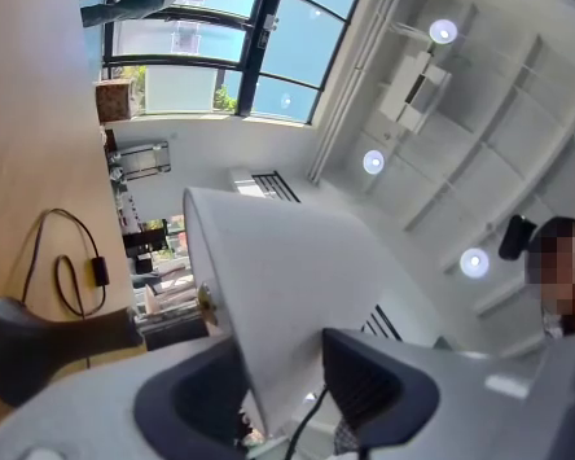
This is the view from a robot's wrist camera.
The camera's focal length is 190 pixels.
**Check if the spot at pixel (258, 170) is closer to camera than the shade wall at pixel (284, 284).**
no

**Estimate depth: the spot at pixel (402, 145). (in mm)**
approximately 3710mm

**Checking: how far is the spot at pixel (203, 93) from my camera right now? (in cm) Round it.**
approximately 282cm

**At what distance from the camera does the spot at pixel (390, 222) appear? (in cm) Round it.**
approximately 433cm

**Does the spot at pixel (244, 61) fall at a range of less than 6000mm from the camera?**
yes

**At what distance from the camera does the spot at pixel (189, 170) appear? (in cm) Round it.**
approximately 342cm

